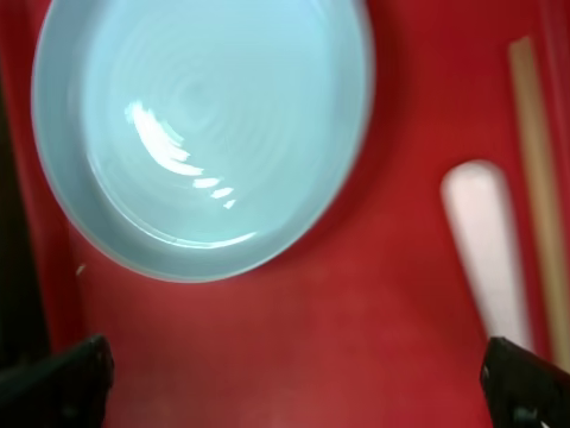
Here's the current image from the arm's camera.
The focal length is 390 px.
Question: Range to the white fork at 489,262? Answer in cm.
Answer: 16.7 centimetres.

Question: Determine whether the red tray at 324,310 is positioned at a distance of less than 30 centimetres from the camera.
Answer: Yes.

Question: Which of these two is further from the camera: the wooden chopstick at 544,192, the pale blue plate at 203,132?
Answer: The pale blue plate.

